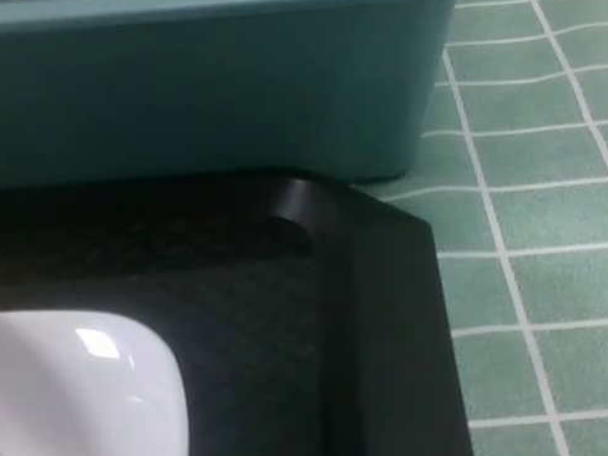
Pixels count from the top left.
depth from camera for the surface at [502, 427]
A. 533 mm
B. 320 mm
B
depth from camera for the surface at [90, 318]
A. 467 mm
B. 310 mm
B
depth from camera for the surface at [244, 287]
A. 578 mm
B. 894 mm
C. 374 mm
C
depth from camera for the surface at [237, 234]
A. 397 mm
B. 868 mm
A
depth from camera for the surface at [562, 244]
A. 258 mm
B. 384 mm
B
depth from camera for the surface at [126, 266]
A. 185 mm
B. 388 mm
B
